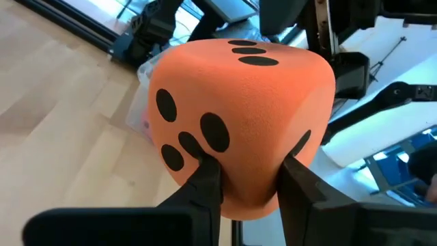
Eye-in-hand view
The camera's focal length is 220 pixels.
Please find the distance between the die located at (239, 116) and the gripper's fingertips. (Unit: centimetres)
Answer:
Approximately 3.2 cm.
